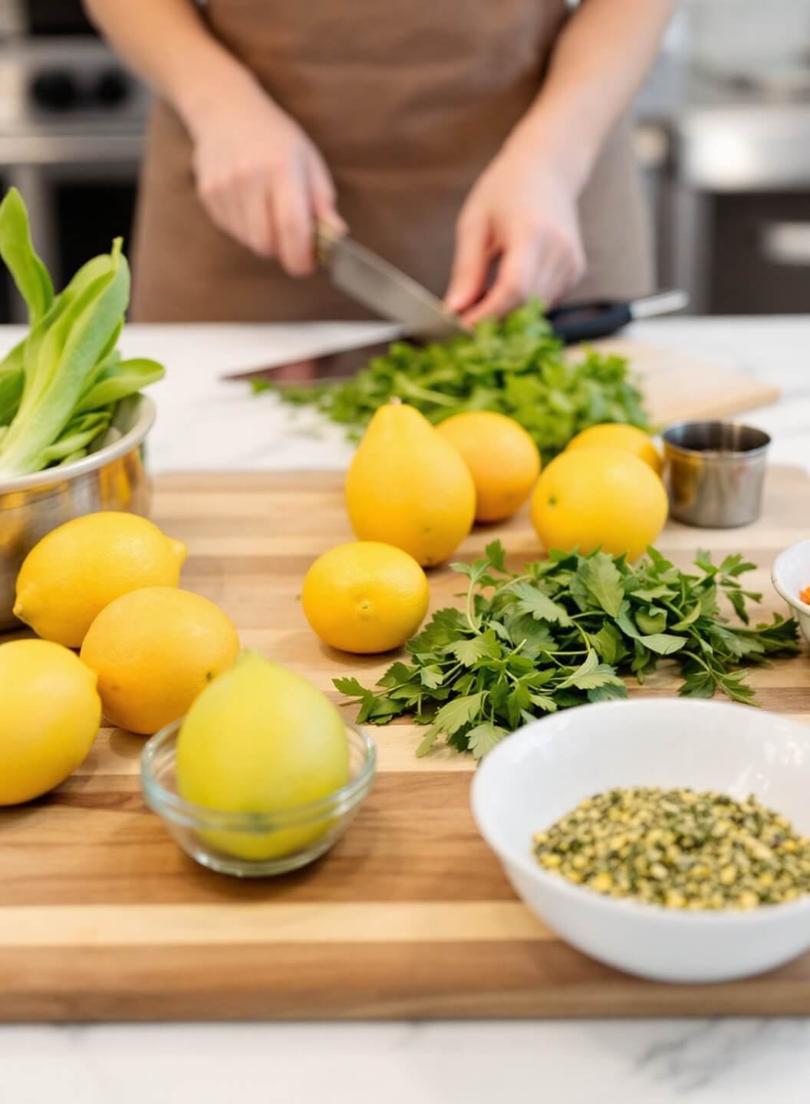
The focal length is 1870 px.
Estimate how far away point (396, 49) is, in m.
1.427
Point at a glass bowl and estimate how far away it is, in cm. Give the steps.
Position in the image: (253, 829)
Endpoints: (149, 807), (353, 816)
Span in pixels = √((353 - 149)² + (816 - 807)²) = 204 px
Actual span ≈ 8.0 cm
Depth = focal length × actual span / span in pixels = 1870 × 8.0 / 204 = 73.3 cm
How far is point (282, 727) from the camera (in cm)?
72.5
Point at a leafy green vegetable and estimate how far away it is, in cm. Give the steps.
Position in the image: (567, 644)
Endpoints: (338, 687), (792, 621)
Span in pixels = √((792 - 338)² + (687 - 621)²) = 459 px
Actual span ≈ 21.5 cm
Depth = focal length × actual span / span in pixels = 1870 × 21.5 / 459 = 87.6 cm
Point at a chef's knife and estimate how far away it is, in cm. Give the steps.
Position in the image: (561, 323)
Endpoints: (225, 376), (686, 299)
Span in pixels = √((686 - 225)² + (376 - 299)²) = 467 px
Actual span ≈ 34.2 cm
Depth = focal length × actual span / span in pixels = 1870 × 34.2 / 467 = 136.9 cm
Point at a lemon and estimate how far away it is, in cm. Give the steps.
Position in the image: (262, 752)
Endpoints: (258, 652), (265, 858)
Span in pixels = √((265 - 258)² + (858 - 652)²) = 206 px
Actual span ≈ 8.0 cm
Depth = focal length × actual span / span in pixels = 1870 × 8.0 / 206 = 72.6 cm
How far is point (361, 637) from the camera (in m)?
0.896
